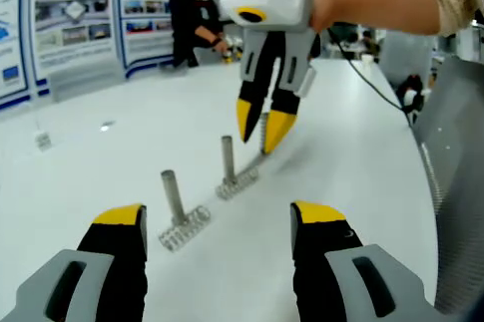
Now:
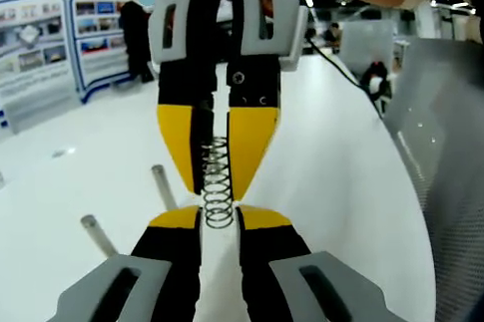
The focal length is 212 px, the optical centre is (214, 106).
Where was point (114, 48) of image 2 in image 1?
[159, 30]
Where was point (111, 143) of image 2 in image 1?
[163, 118]
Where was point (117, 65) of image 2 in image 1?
[161, 47]
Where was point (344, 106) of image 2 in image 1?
[379, 112]
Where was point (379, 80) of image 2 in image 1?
[414, 93]
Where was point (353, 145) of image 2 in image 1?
[383, 145]
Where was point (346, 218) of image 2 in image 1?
[371, 202]
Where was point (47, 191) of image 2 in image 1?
[99, 155]
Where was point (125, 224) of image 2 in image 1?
[183, 188]
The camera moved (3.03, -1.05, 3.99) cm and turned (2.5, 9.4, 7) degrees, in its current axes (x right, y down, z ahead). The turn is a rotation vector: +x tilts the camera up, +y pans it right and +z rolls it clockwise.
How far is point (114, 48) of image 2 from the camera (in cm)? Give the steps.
Match in image 1: (159, 30)
Lens distortion: too large to triangulate
Depth ~ 222.5 cm
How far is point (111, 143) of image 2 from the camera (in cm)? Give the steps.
Match in image 1: (163, 118)
Lens distortion: too large to triangulate
Depth ~ 39.8 cm
